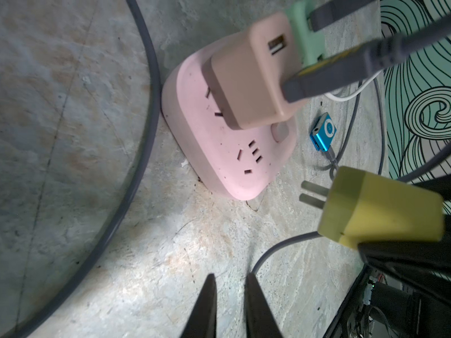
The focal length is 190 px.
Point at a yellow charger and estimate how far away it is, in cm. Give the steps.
Position in the image: (374, 208)
Edges: (363, 241), (382, 176)
Span in the image = sqrt((382 - 363)**2 + (241 - 176)**2) = 68 px
Actual span ~ 3.2 cm
Depth = focal length * actual span / span in the image = 190 * 3.2 / 68 = 8.9 cm
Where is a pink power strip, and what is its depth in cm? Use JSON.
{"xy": [237, 160], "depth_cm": 12.8}
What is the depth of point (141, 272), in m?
0.120
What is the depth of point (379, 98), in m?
0.407
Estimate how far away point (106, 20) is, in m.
0.107
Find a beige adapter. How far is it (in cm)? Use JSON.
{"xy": [244, 72], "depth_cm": 8.7}
